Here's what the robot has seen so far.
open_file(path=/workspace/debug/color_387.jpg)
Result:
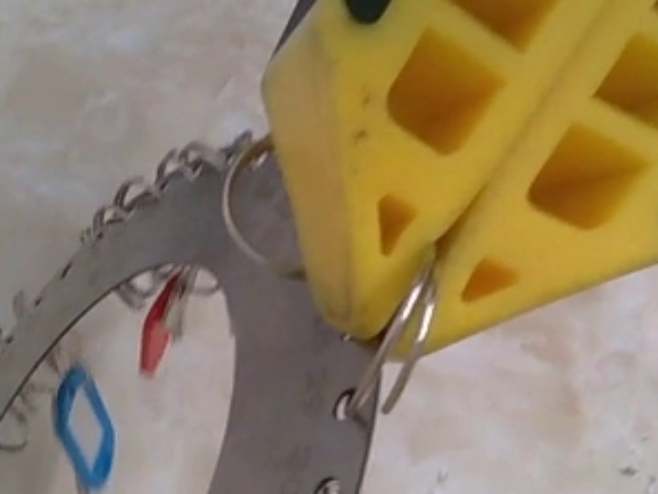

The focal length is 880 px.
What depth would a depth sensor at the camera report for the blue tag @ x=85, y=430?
12.6 in
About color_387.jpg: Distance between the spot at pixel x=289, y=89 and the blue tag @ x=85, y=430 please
9.9 in
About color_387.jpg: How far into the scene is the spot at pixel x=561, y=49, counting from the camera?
3.7 in
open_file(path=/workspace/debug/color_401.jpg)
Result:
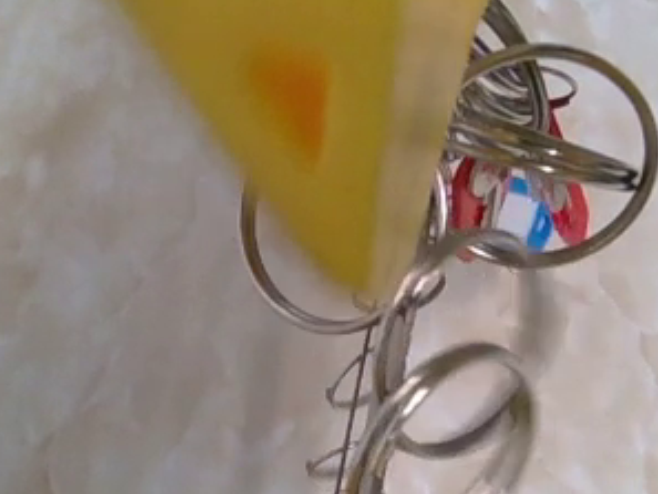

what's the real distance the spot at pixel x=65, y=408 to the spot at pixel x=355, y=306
4.6 in
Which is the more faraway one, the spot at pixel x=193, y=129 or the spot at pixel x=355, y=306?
the spot at pixel x=193, y=129
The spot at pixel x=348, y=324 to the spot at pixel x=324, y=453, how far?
1.7 in
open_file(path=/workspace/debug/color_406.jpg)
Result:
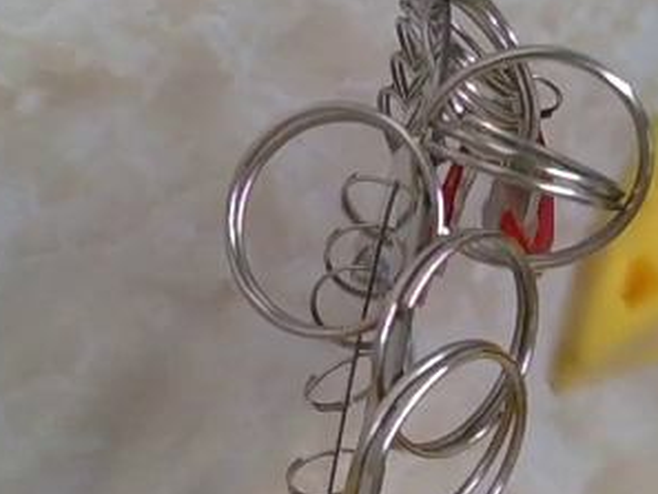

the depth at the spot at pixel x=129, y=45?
16.9 in
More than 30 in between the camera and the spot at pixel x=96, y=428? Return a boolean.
false
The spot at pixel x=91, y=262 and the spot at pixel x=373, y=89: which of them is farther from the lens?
the spot at pixel x=373, y=89
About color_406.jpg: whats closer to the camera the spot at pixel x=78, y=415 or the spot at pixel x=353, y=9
the spot at pixel x=78, y=415
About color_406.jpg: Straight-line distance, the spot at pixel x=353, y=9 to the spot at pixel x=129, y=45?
5.0 in
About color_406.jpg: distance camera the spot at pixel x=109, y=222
14.4 in
